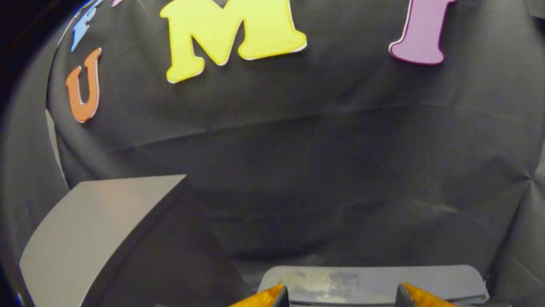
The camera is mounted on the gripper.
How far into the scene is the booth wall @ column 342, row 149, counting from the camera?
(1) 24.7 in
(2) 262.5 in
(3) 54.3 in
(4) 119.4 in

(1) 24.7 in

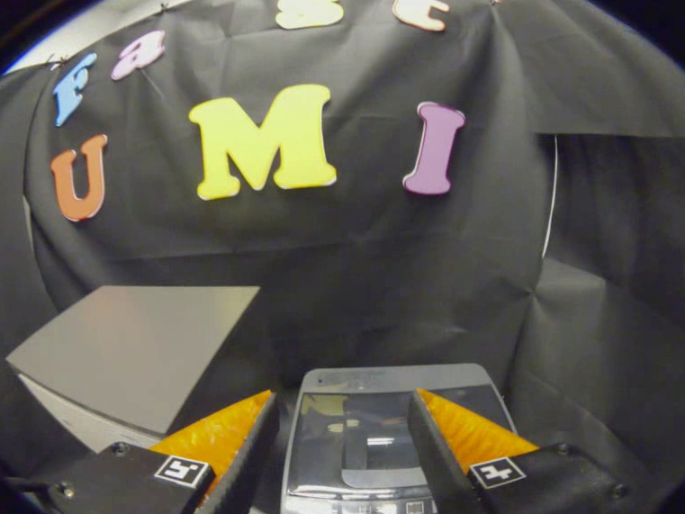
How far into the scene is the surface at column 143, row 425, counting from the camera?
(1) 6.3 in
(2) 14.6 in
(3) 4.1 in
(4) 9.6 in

(1) 6.3 in

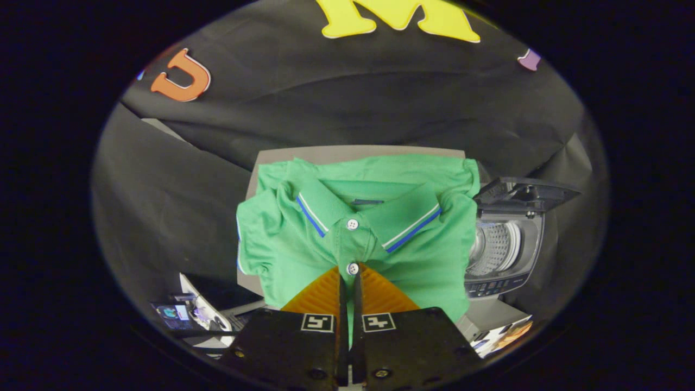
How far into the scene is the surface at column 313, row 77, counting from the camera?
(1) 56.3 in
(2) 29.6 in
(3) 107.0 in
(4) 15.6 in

(4) 15.6 in

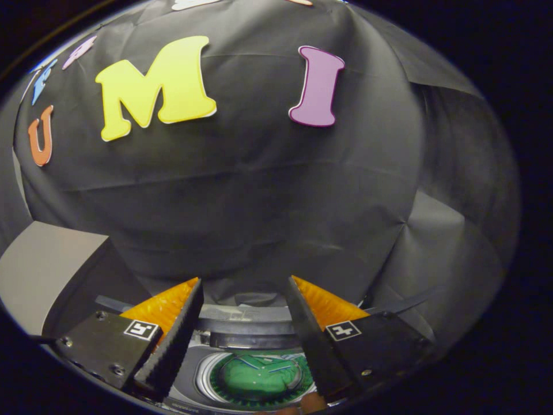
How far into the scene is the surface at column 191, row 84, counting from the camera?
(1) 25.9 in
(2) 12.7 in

(2) 12.7 in

